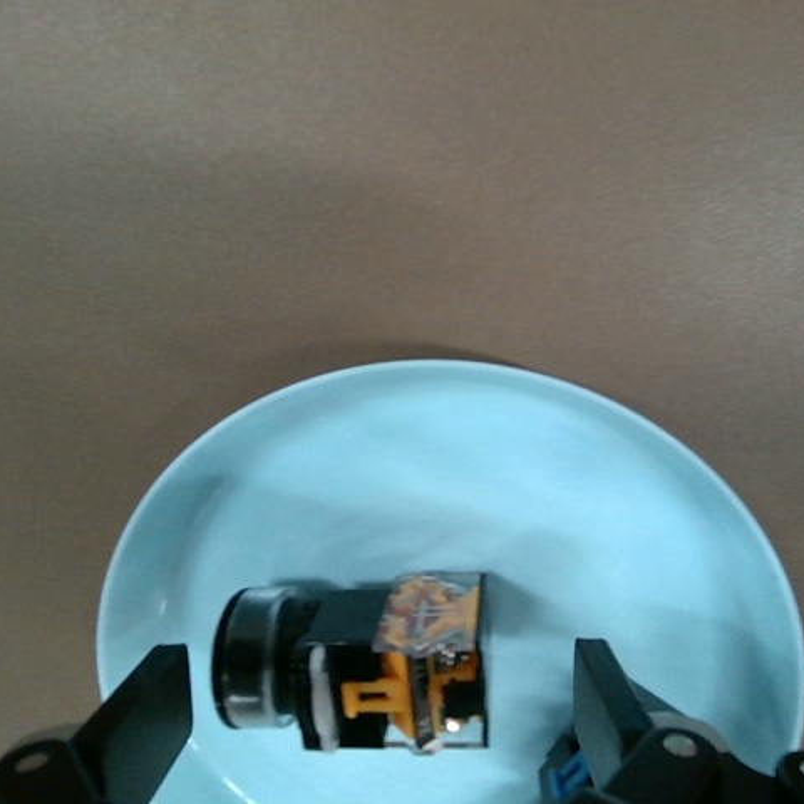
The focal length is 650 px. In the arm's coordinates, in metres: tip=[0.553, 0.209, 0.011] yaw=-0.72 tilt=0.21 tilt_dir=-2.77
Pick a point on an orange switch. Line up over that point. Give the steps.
Orange switch: pixel (397, 677)
Spot straight below the gripper: (386, 654)
Offset right in the picture ≈ 0.005 m
Offset up in the picture ≈ 0.006 m (as if seen from straight overhead; perspective puts the point's pixel below the landing spot)
Picture right, in the arm's axes = (cos(yaw), sin(yaw)) = (cos(-0.72), sin(-0.72)) = (0.752, -0.659)
Picture up, in the arm's axes = (-sin(yaw), cos(yaw)) = (0.659, 0.752)
Move = offset right × picture right + offset up × picture up = 0.005 × (0.752, -0.659) + 0.006 × (0.659, 0.752) = (0.008, 0.001) m
Target = tip + move = (0.553, 0.209) + (0.008, 0.001) = (0.561, 0.210) m
Distance to move = √(0.008² + 0.001²) = 0.008 m
Lined up before the move (within 0.02 m)? 0.008 < 0.02, so yes
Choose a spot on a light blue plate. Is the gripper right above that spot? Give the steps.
Light blue plate: pixel (556, 486)
Spot straight below the gripper: (386, 654)
Offset right in the picture ≈ 0.043 m
Offset up in the picture ≈ 0.039 m
Picture right, in the arm's axes = (cos(yaw), sin(yaw)) = (cos(-0.72), sin(-0.72)) = (0.752, -0.659)
Picture up, in the arm's axes = (-sin(yaw), cos(yaw)) = (0.659, 0.752)
Move = offset right × picture right + offset up × picture up = 0.043 × (0.752, -0.659) + 0.039 × (0.659, 0.752) = (0.058, 0.001) m
Target = tip + move = (0.553, 0.209) + (0.058, 0.001) = (0.611, 0.210) m
Distance to move = √(0.058² + 0.001²) = 0.058 m
Lined up (within 0.02 m)? 0.058 ≥ 0.02, so no
